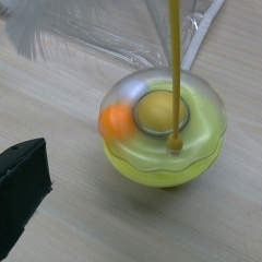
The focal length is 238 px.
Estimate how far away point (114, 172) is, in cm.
19.4
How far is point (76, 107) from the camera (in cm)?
21.9
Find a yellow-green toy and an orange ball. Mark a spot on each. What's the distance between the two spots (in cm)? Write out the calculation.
Yellow-green toy: at (164, 128), depth: about 14.7 cm
Orange ball: at (116, 121), depth: about 15.3 cm
Difference in the image plane: about 3.1 cm
Depth difference = 15.3 - 14.7 = 0.6 cm
Straight-line distance = sqrt(difference in the image plane^2 + depth difference^2) = sqrt(3.1^2 + 0.6^2) = 3.2 cm
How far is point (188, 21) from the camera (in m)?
0.270
